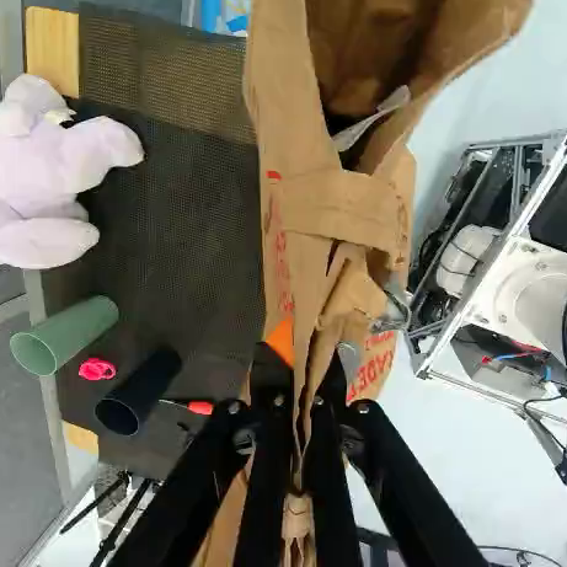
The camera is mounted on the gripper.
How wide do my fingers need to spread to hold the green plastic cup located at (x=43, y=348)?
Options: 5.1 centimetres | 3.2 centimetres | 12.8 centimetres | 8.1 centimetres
8.1 centimetres
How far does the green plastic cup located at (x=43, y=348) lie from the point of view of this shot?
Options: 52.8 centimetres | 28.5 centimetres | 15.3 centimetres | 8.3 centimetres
52.8 centimetres
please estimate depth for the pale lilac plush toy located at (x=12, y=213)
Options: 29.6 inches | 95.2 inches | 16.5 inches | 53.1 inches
16.5 inches
